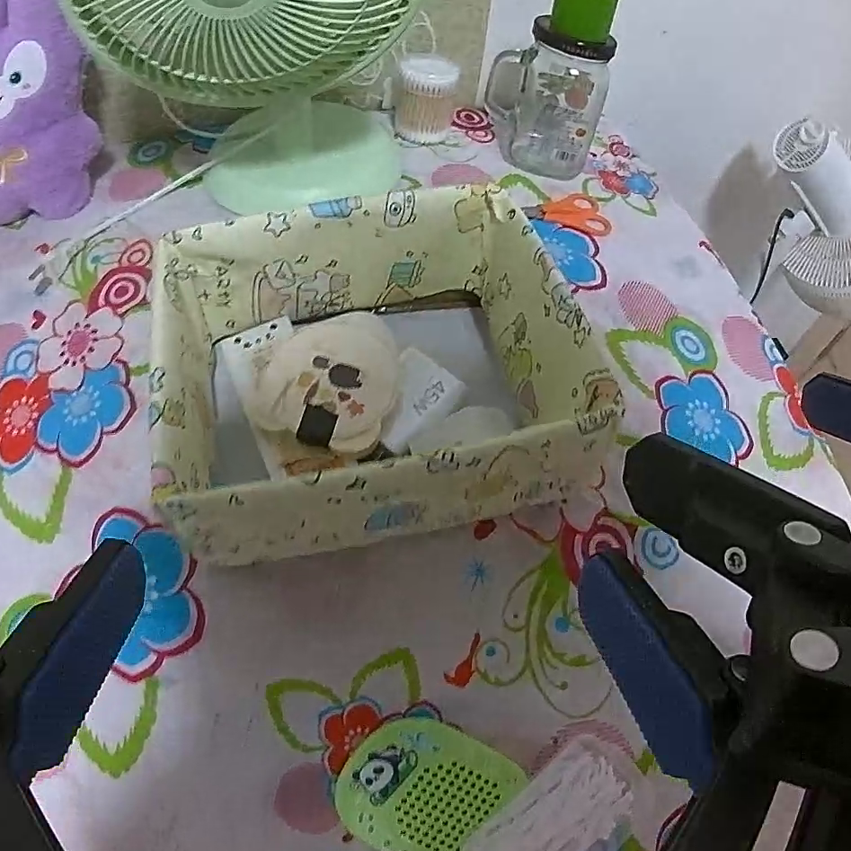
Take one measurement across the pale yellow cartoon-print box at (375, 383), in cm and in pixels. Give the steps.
True size ≈ 17.3 cm
Edge pixels: (340, 200), (404, 534)
Size in the image = √((404 - 340)² + (534 - 200)²) = 340 px
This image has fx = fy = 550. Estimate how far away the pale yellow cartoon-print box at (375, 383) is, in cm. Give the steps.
Depth = focal length · true size / size in the image = 550 · 17.3 / 340 = 28.0 cm
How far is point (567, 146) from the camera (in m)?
0.424
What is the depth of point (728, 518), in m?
0.079
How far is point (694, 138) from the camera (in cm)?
60.6
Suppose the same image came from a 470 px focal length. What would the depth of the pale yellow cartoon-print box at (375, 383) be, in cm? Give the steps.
Depth = focal length · true size / size in the image = 470 · 17.3 / 340 = 23.9 cm
